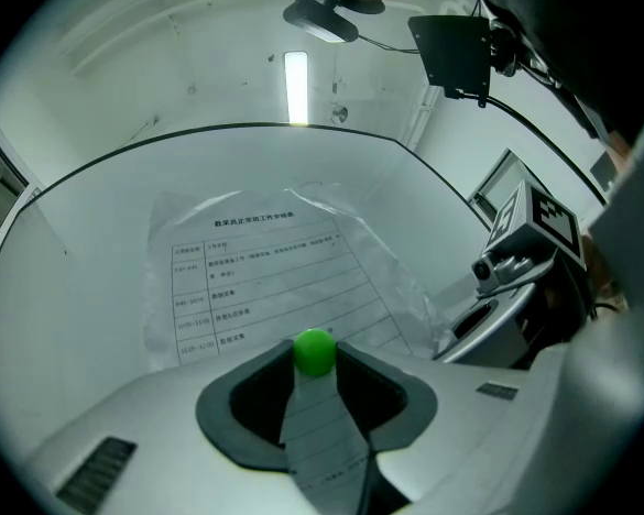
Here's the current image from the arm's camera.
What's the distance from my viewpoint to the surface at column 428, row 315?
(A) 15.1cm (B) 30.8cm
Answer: (A)
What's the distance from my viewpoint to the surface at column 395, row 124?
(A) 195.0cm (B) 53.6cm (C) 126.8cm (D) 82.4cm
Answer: (A)
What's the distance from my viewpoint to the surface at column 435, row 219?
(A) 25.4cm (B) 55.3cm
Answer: (A)
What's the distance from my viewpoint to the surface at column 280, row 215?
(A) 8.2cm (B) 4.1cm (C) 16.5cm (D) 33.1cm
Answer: (C)
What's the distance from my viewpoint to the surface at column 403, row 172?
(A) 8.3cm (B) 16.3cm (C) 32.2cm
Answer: (C)
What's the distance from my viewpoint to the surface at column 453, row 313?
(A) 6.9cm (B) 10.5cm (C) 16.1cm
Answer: (C)
